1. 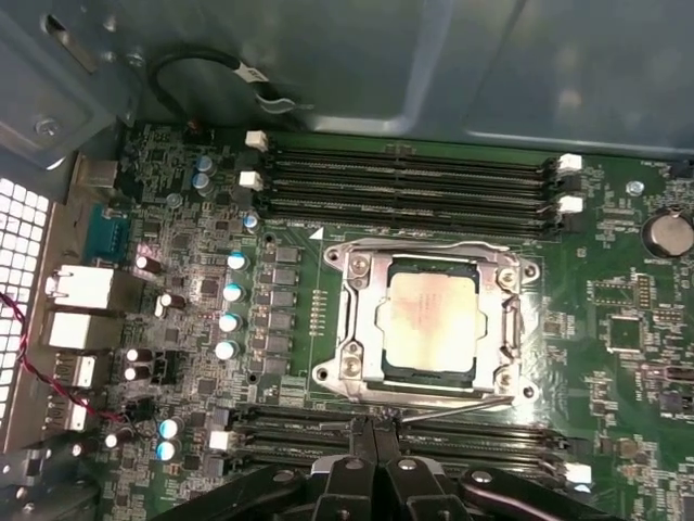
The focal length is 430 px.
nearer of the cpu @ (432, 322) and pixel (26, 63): pixel (26, 63)
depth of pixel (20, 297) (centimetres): 16.5
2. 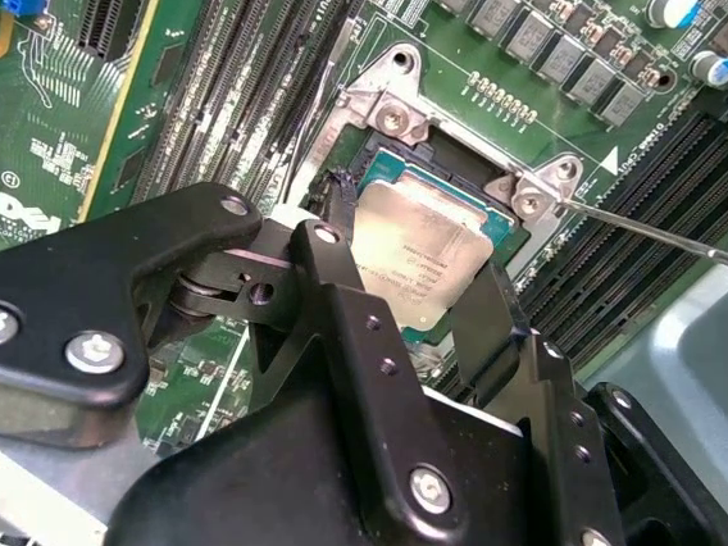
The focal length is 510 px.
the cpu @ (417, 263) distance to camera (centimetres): 15.5
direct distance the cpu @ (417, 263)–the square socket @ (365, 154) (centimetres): 3.6
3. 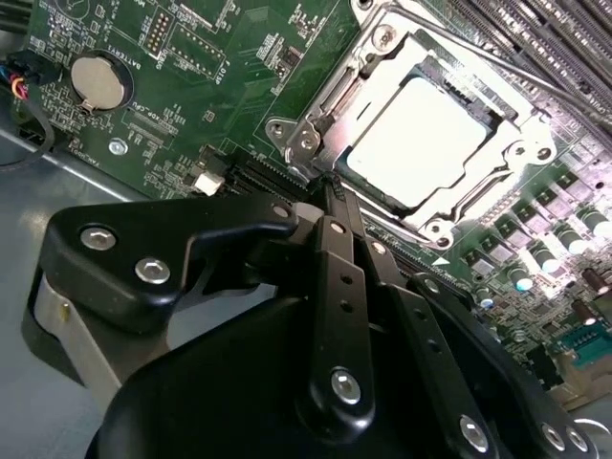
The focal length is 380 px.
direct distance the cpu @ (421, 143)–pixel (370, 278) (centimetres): 6.5
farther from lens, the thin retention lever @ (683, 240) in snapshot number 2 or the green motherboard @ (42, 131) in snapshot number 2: green motherboard
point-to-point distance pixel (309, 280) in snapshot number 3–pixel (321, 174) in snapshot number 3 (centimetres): 7.1
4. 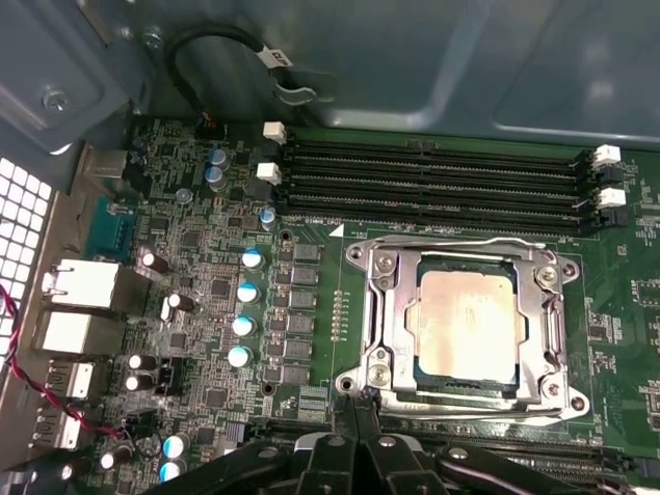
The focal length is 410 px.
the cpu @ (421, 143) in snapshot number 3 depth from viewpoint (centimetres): 14.8
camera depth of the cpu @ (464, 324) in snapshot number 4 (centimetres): 16.9
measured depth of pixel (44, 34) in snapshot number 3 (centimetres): 14.1
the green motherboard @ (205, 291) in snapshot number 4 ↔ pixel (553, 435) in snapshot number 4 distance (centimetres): 15.7
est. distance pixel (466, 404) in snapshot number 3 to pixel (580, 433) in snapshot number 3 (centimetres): 3.6
